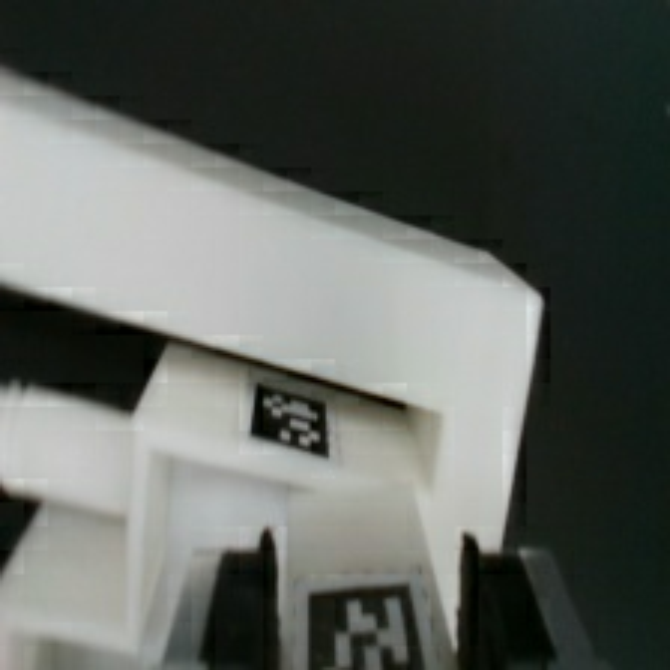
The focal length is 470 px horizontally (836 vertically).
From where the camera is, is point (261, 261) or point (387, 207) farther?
point (387, 207)

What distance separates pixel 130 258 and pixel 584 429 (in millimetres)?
134

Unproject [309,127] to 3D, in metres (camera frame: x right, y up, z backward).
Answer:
(-0.008, 0.031, -0.129)

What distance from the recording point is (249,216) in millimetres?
102

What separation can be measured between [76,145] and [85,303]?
0.062ft

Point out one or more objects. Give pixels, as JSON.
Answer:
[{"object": "block", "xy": [366, 548]}]

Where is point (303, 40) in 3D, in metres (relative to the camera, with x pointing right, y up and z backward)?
(-0.010, 0.043, -0.126)

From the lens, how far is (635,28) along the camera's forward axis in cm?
13.3

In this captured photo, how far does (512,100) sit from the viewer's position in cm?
13.3

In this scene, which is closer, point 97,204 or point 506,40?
point 97,204

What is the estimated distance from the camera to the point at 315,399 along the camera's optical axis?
0.13m

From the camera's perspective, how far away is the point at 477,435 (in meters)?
0.11

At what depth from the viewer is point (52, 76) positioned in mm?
121

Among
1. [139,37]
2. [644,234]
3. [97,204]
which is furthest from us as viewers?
[644,234]

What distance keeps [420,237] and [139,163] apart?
0.07 meters

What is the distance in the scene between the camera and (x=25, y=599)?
4.27 inches

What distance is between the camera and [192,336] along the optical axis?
0.11 metres

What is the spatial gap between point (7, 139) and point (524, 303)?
11.3 cm
